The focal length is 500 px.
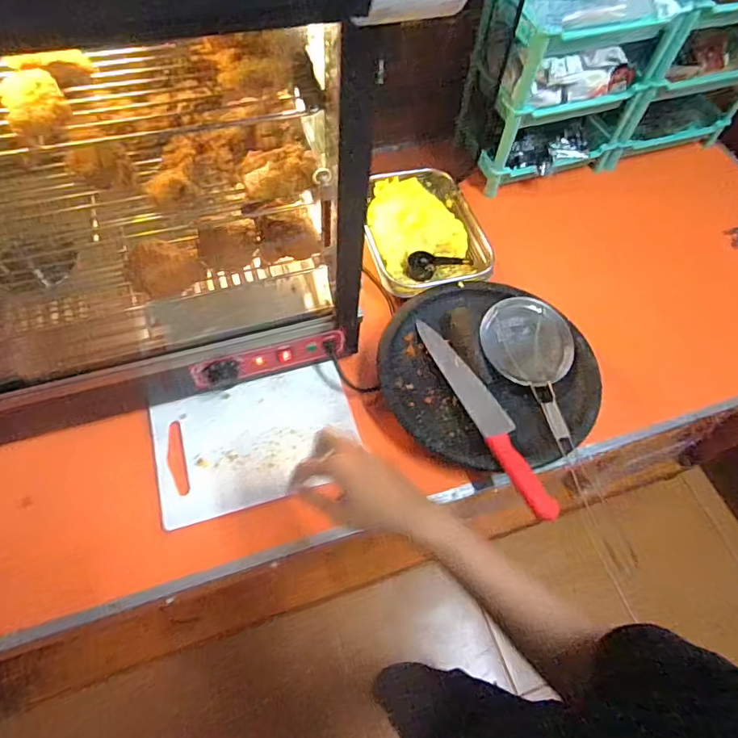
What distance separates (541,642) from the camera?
0.440 m

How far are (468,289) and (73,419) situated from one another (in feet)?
2.200

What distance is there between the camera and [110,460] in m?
0.766

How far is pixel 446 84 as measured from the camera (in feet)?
3.389

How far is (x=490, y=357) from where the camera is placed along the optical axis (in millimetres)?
799

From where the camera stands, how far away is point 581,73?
2.971ft

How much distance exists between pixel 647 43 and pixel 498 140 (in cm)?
29.4

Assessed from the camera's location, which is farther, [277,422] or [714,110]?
[714,110]

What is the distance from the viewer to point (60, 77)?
0.497 metres

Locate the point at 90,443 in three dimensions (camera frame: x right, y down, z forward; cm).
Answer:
(-42.4, 11.4, 76.2)

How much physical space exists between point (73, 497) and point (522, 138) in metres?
1.071

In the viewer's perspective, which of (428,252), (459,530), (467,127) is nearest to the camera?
(459,530)

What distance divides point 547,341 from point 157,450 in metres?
0.638

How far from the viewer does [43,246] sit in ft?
2.563

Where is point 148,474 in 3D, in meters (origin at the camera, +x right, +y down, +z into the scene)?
(-0.343, 0.164, 0.775)

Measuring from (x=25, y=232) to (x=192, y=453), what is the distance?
1.385 feet

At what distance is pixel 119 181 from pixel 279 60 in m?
0.242

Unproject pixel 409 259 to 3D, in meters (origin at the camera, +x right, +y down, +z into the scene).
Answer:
(0.077, -0.206, 0.942)

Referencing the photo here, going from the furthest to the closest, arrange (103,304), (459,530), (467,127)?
1. (467,127)
2. (103,304)
3. (459,530)

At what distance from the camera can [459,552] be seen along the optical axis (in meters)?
0.449

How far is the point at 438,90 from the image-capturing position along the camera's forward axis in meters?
1.038

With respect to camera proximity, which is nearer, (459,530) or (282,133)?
(459,530)

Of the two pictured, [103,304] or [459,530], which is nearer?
[459,530]
